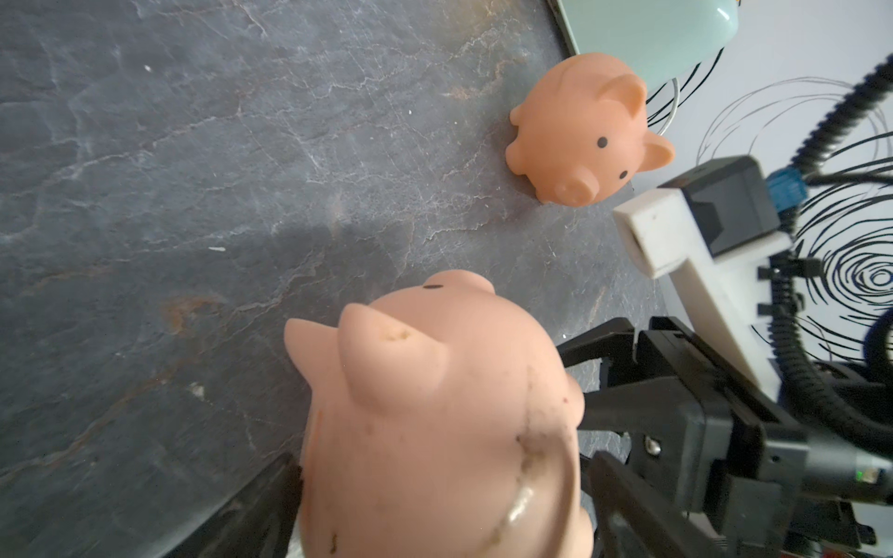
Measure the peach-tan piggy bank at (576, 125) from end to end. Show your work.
Physical size ≈ 10.8 cm
Edge pixels: (547, 72), (614, 192)
Apparent size = √((614 - 547)² + (192 - 72)²) = 137 px
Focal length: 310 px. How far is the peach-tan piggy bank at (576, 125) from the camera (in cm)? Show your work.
Depth = focal length · physical size / apparent size = 310 · 10.8 / 137 = 24.4 cm
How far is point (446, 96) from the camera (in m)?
0.25
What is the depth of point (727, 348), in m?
0.13
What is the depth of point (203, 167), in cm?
13.2
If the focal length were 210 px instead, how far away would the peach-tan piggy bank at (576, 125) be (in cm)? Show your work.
Depth = focal length · physical size / apparent size = 210 · 10.8 / 137 = 16.6 cm
